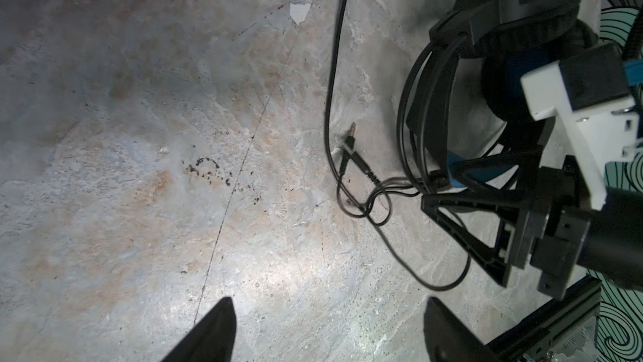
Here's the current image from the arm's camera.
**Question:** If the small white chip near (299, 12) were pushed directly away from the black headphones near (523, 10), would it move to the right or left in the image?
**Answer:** left

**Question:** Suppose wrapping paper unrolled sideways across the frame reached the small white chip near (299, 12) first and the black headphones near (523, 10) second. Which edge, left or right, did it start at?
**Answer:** left

